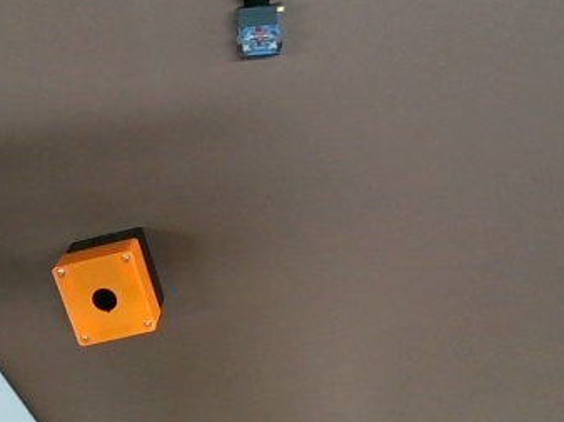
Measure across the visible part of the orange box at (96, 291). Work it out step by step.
Real size ≈ 8.4 cm
Opposite edges: (63, 302), (156, 274)
Size in pixels = √((156 − 63)² + (302 − 274)²) = 97 px
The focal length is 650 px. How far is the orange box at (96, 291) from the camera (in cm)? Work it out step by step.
Depth = focal length × real size ÷ size in pixels = 650 × 8.4 ÷ 97 = 56.3 cm
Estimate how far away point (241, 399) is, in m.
0.659
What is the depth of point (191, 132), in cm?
57.4
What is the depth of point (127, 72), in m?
0.559
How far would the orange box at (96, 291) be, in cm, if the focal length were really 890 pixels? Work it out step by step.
Depth = focal length × real size ÷ size in pixels = 890 × 8.4 ÷ 97 = 77.1 cm
